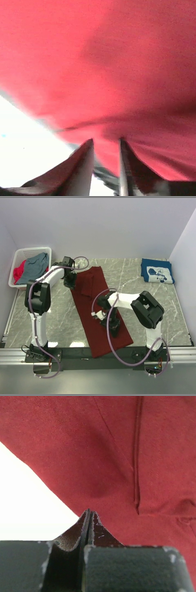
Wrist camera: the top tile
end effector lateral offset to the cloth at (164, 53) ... Right 2.3 cm.
